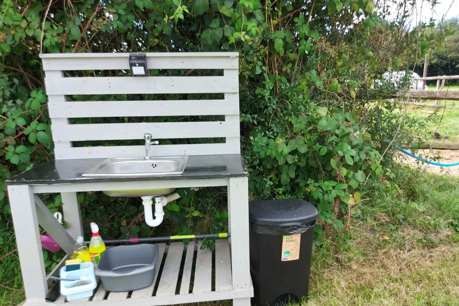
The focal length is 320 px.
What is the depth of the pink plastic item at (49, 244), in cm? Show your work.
Edges: (40, 235), (57, 251)
True span parallel to the image plane ≈ 17.8 cm
Span in pixels = √((57 - 40)² + (251 - 235)²) = 23 px
Distance from the camera = focal length · true span / span in pixels = 320 · 17.8 / 23 = 247.7 cm
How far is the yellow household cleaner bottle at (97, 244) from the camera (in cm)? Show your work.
Edges: (98, 226), (95, 266)
True span parallel to the image plane ≈ 27.3 cm
Span in pixels = √((98 - 95)² + (266 - 226)²) = 40 px
Distance from the camera = focal length · true span / span in pixels = 320 · 27.3 / 40 = 218.4 cm
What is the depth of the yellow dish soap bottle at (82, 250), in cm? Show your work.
Edges: (81, 236), (82, 261)
True span parallel to the image plane ≈ 17.0 cm
Span in pixels = √((82 - 81)² + (261 - 236)²) = 25 px
Distance from the camera = focal length · true span / span in pixels = 320 · 17.0 / 25 = 217.6 cm
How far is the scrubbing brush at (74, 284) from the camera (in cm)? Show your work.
Edges: (53, 280), (91, 280)
True span parallel to the image plane ≈ 22.7 cm
Span in pixels = 91 - 53 = 38 px
Distance from the camera = focal length · true span / span in pixels = 320 · 22.7 / 38 = 191.2 cm
